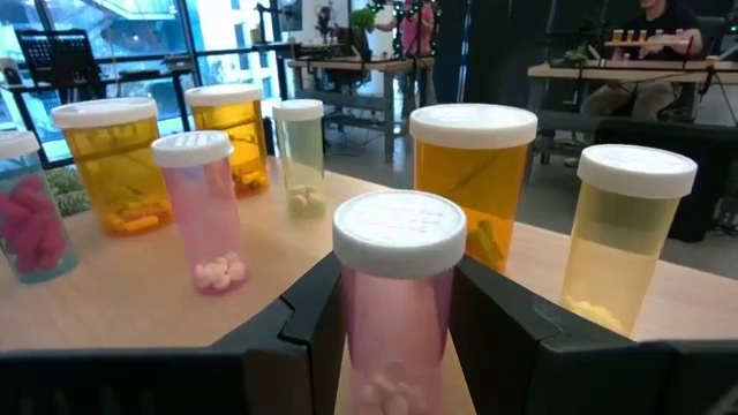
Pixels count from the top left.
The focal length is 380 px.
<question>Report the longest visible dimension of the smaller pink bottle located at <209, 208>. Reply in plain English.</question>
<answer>Measured end to end, the smaller pink bottle located at <209, 208> is approximately 65 mm.</answer>
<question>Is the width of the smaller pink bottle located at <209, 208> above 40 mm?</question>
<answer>No.</answer>
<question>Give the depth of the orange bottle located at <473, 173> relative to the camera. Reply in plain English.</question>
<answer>The distance between the lens and the orange bottle located at <473, 173> is 128 mm.</answer>
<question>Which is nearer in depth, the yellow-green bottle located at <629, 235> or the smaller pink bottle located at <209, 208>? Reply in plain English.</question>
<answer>Of the two, the yellow-green bottle located at <629, 235> and the smaller pink bottle located at <209, 208>, the one nearest the camera is the yellow-green bottle.</answer>
